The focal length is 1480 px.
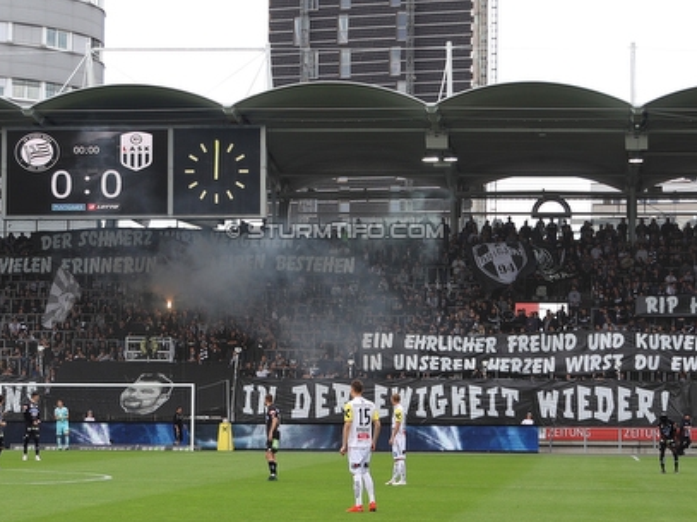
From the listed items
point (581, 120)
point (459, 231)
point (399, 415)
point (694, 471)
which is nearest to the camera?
point (399, 415)

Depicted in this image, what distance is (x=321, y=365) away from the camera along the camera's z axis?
179ft

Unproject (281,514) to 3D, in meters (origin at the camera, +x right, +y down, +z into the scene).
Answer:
(-1.00, 3.78, 22.20)

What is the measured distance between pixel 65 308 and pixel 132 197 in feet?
30.8

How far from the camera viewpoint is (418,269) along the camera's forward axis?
5985 centimetres

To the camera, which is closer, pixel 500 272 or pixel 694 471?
pixel 694 471

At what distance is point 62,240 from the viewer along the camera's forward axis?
198 ft

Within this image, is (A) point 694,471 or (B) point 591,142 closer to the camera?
(A) point 694,471

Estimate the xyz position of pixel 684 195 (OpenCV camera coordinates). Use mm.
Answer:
(14102, -2738, 62440)

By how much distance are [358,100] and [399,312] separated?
1102cm

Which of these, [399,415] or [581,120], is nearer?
[399,415]

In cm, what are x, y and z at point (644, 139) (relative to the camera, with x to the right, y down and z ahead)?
(1053, -433, 5279)

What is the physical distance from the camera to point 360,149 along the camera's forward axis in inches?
2256

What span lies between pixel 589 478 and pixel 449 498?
8495 mm

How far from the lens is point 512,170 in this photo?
60.8 m

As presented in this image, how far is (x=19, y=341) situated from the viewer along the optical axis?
5676 cm

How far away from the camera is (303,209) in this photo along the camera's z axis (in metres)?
70.5

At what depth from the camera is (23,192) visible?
1975 inches

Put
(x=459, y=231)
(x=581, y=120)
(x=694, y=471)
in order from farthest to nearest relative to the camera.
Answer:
(x=459, y=231)
(x=581, y=120)
(x=694, y=471)

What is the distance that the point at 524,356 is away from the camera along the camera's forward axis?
178 feet

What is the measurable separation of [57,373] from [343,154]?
1477 cm

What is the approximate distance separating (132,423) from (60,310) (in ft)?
31.2

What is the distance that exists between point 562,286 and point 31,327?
21.0 m
